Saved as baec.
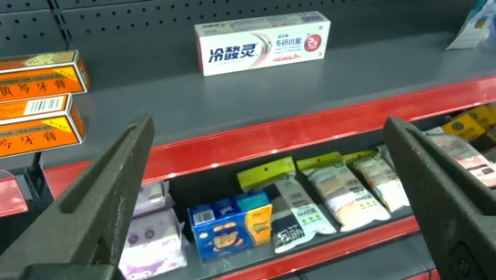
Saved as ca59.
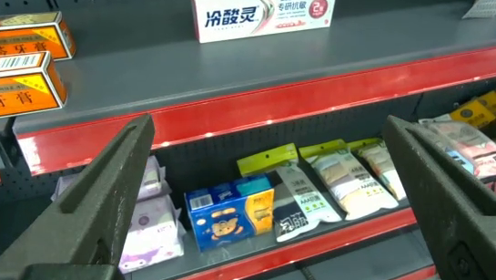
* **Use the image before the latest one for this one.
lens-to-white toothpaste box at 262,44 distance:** 41.5 centimeters
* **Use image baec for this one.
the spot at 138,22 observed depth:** 53.1 centimeters
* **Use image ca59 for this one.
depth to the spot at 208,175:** 77.1 centimeters
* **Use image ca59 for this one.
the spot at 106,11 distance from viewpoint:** 49.1 centimeters
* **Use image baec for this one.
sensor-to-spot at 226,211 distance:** 57.9 centimeters
